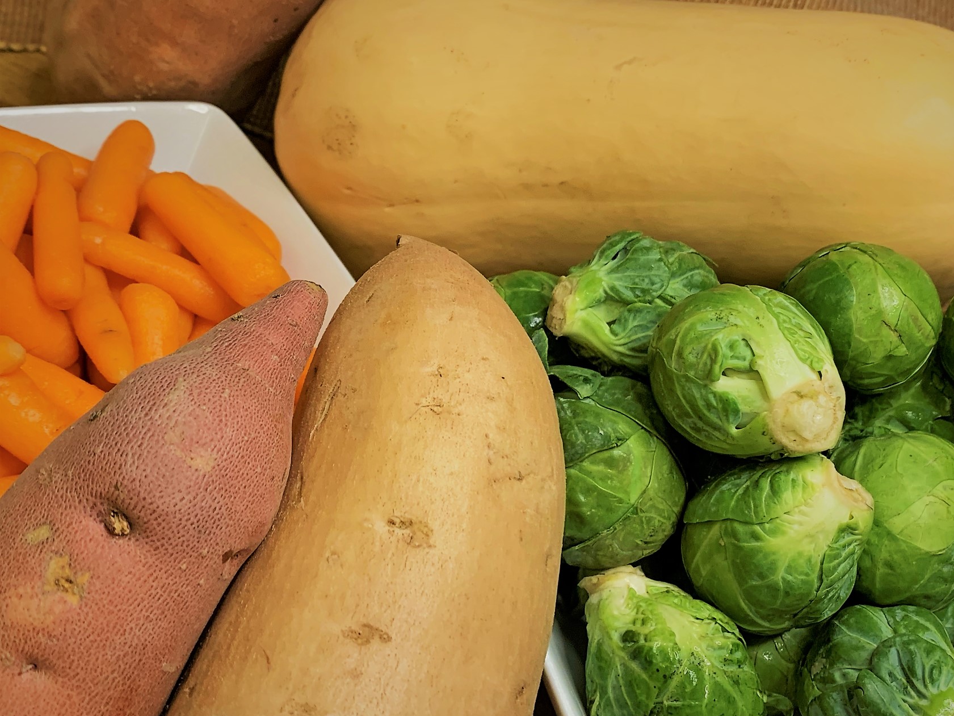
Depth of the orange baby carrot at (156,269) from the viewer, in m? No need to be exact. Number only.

0.25

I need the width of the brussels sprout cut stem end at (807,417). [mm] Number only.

16

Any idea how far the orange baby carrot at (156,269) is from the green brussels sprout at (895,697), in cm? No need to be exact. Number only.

20

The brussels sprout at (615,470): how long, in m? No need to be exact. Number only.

0.04

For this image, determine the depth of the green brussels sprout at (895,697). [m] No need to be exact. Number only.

0.20

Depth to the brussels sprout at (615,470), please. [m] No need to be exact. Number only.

0.21

